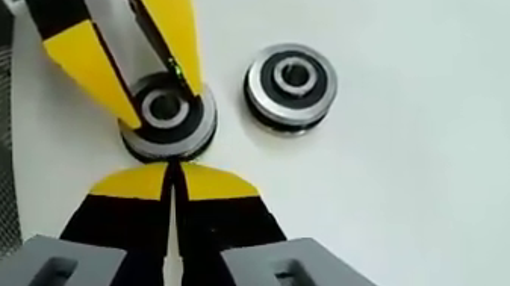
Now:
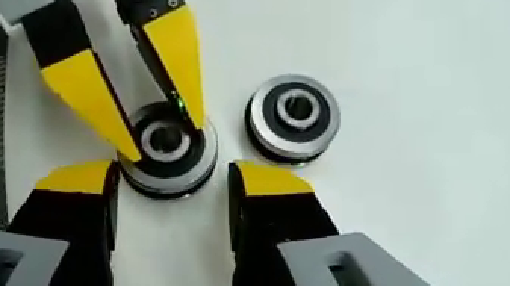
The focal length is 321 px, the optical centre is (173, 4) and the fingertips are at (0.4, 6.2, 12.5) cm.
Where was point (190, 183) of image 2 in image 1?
[189, 149]
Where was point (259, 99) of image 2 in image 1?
[257, 67]
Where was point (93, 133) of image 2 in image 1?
[92, 101]
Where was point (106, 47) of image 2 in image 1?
[107, 22]
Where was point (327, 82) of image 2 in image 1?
[323, 50]
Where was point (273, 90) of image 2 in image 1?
[270, 58]
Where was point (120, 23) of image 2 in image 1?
out of view
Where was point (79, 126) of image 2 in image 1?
[80, 96]
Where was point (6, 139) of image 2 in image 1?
[13, 119]
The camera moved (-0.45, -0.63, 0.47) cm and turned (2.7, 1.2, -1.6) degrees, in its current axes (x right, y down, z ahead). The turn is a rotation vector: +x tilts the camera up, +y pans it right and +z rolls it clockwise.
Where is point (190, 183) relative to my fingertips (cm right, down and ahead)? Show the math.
Same point in image 1: (189, 149)
Lens distortion: too large to triangulate
Depth by eye ~ 10.8 cm
Right of the camera ~ 0.6 cm
Down from the camera ~ 6.8 cm
Offset = (right, down, depth) - fingertips = (0.6, 6.8, 10.8) - (0.4, 6.2, 12.5) = (0.2, 0.6, -1.7) cm
Between the fingers? yes
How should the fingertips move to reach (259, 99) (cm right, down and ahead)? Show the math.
Same point in image 1: (257, 67)
Lens distortion: too large to triangulate
Depth by eye ~ 13.4 cm
Right of the camera ~ 3.8 cm
Down from the camera ~ 4.2 cm
Offset = (right, down, depth) - fingertips = (3.8, 4.2, 13.4) - (0.4, 6.2, 12.5) = (3.4, -2.0, 0.9) cm
Between the fingers? no
